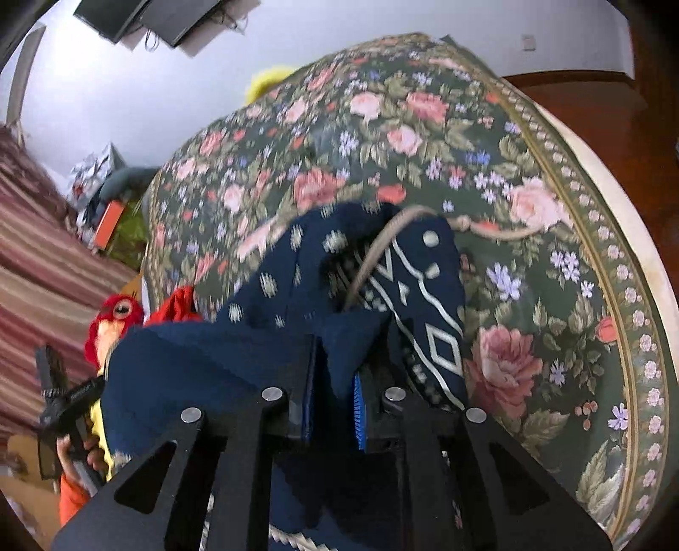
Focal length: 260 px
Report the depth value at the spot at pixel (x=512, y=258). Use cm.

The camera is 15.6 cm from the spot at pixel (x=512, y=258).

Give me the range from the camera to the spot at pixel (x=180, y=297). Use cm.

30.8 cm or so.

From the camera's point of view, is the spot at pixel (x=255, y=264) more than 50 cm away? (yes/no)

no

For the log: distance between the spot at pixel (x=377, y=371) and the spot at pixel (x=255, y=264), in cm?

Close to 15.5 cm.

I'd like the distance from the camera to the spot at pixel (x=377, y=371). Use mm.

Around 89 mm.

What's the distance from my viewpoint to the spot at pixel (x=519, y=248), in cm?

About 15.8 cm from the camera.

